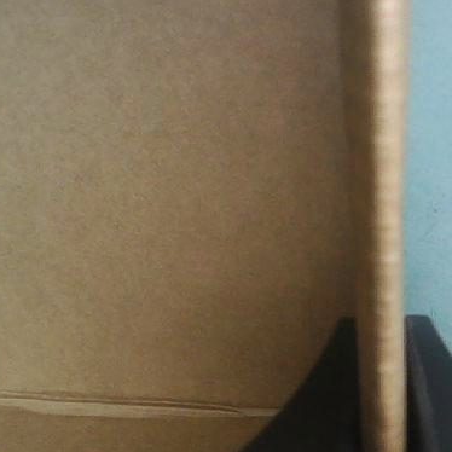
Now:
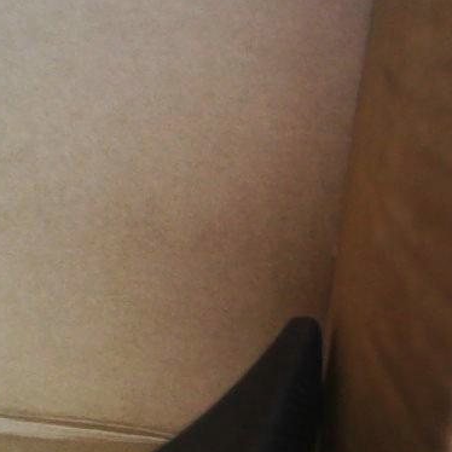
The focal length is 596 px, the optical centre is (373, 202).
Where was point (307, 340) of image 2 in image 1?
on the gripper
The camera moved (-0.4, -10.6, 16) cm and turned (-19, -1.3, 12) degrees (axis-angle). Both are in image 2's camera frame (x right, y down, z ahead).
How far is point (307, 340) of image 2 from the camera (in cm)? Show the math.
Same point in image 1: it moves with the camera, so can't triangulate
Depth: about 10.6 cm
